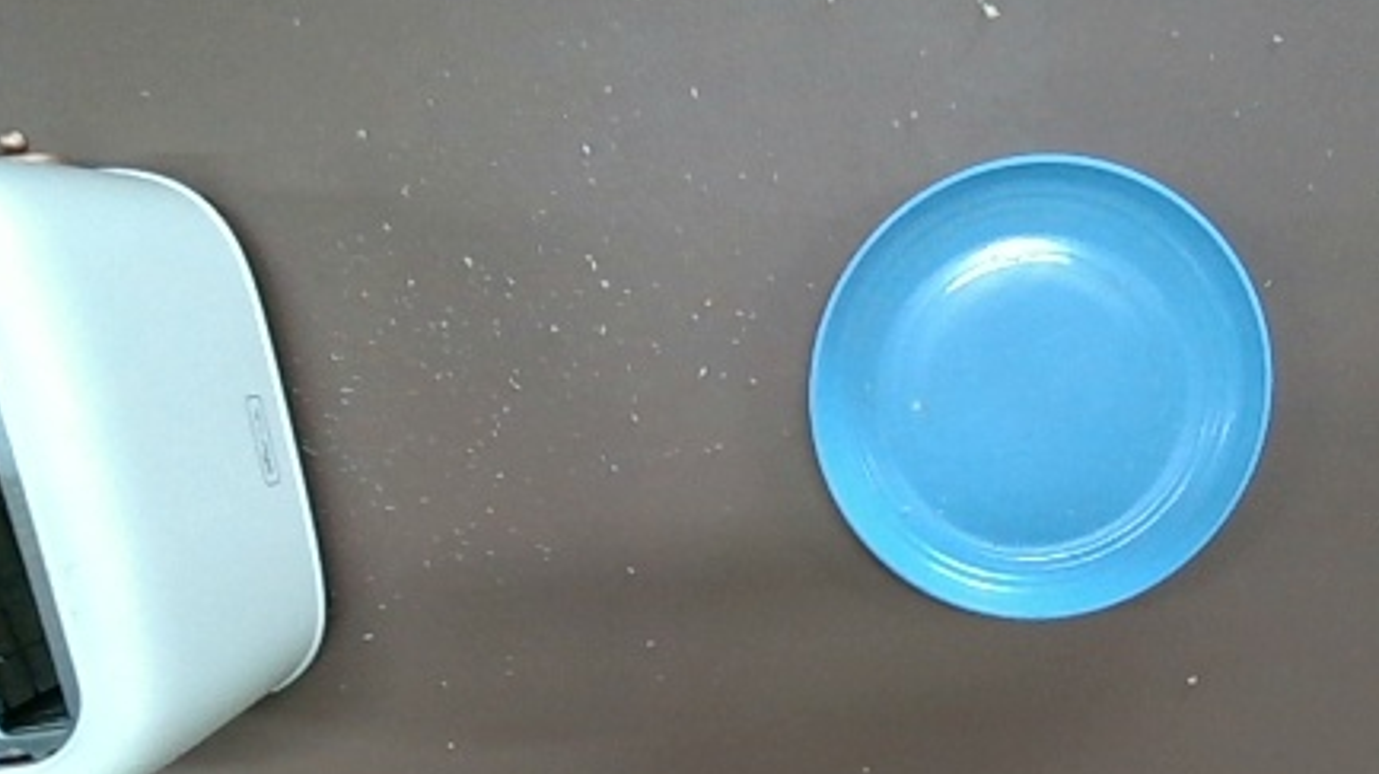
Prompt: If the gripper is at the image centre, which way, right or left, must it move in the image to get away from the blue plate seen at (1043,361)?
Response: left

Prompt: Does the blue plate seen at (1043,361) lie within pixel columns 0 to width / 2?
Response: no

